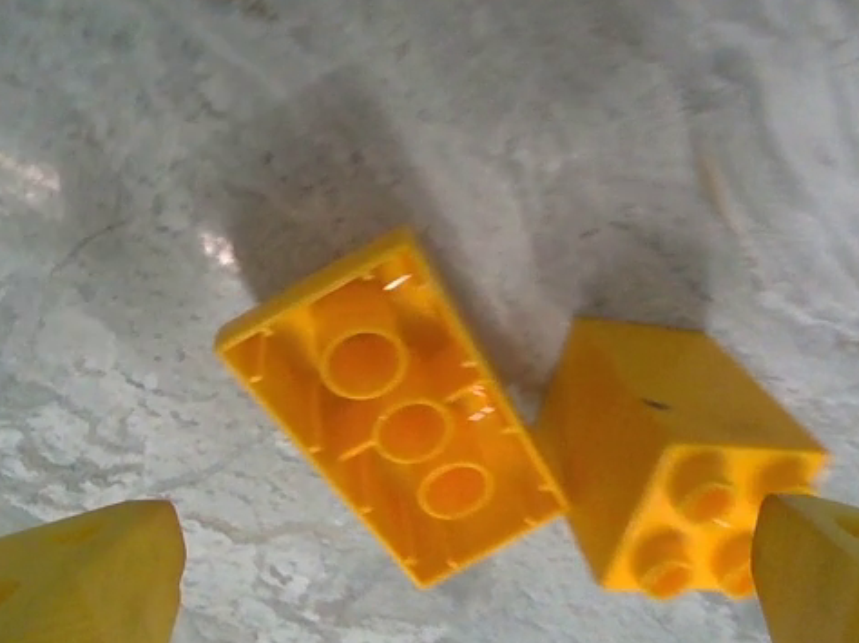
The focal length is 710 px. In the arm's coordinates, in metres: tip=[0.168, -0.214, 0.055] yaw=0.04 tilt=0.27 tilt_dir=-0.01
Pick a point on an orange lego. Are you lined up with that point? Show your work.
Orange lego: at (662, 459)
Spot straight below the gripper: (421, 419)
Gap right in the image ~ 0.034 m
Gap up in the image ~ 0.000 m
Image right, in the arm's axes = (cos(yaw), sin(yaw)) = (cos(0.04), sin(0.04)) = (0.999, 0.040)
Image up, in the arm's axes = (-sin(yaw), cos(yaw)) = (-0.040, 0.999)
Move = gap right * image right + gap up * image up = 0.034 * (0.999, 0.040) + 0.000 * (-0.040, 0.999) = (0.034, 0.001) m
New position = tip + move = (0.168, -0.214) + (0.034, 0.001) = (0.202, -0.213) m
Distance to move = sqrt(0.034**2 + 0.001**2) = 0.034 m
Lined up (within 0.02 m)? 0.034 >= 0.02, so no
